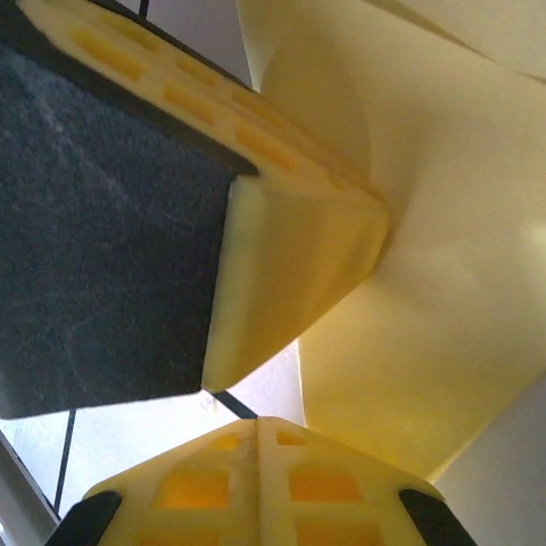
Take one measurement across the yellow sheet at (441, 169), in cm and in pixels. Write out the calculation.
True size ≈ 6.9 cm
Opposite edges: (418, 26), (484, 425)
Size in pixels = √((484 - 418)² + (425 - 26)²) = 404 px
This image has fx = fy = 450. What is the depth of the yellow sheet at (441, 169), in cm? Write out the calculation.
Distance = focal length · true size / size in pixels = 450 · 6.9 / 404 = 7.7 cm
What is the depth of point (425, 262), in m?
0.079
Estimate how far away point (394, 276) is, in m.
0.083
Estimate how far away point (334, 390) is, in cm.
9.3
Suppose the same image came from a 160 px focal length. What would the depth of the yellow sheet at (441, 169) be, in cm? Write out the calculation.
Distance = focal length · true size / size in pixels = 160 · 6.9 / 404 = 2.7 cm
